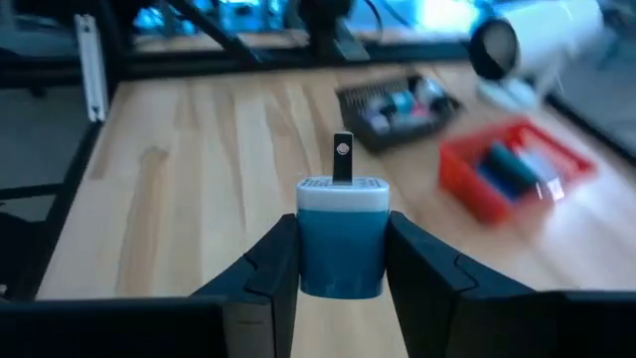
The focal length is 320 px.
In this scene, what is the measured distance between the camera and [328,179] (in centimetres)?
11.1

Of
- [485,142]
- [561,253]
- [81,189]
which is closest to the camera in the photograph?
[561,253]

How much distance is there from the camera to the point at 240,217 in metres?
0.36

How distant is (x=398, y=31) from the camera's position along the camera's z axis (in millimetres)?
726

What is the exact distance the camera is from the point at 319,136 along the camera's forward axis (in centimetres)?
46.8

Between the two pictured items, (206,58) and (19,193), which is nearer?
(19,193)

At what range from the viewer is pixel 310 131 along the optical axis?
47.4 centimetres

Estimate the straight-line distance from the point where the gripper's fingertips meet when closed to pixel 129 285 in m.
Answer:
0.27

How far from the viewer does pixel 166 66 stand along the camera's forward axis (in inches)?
22.00

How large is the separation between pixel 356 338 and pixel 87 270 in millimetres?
256

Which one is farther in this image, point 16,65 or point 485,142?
point 16,65

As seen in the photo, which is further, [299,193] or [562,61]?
[562,61]

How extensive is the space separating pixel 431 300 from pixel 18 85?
0.70 metres

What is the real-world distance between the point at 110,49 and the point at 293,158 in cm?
34.7

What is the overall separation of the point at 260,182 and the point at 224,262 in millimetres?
112

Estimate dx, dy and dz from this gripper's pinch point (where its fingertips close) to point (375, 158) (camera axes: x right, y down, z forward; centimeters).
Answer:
(7.0, -4.2, 33.0)

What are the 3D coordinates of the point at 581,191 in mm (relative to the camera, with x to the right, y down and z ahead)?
(345, 20, 415)

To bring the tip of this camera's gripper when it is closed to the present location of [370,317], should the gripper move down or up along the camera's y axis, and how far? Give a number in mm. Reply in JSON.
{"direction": "down", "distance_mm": 107}

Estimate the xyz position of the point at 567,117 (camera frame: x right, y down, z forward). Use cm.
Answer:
(42.1, -9.7, 53.4)

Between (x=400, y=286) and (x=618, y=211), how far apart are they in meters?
0.47

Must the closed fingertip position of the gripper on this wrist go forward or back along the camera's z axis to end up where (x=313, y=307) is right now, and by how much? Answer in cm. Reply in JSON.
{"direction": "forward", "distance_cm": 18.2}

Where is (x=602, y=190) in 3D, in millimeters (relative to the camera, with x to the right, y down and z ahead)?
(375, 19, 419)

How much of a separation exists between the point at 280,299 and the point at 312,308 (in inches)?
9.44

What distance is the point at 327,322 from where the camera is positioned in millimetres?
282

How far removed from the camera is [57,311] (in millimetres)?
35

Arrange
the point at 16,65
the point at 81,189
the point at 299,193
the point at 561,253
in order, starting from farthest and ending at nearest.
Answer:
the point at 16,65 → the point at 81,189 → the point at 561,253 → the point at 299,193

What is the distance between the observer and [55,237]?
0.33 meters
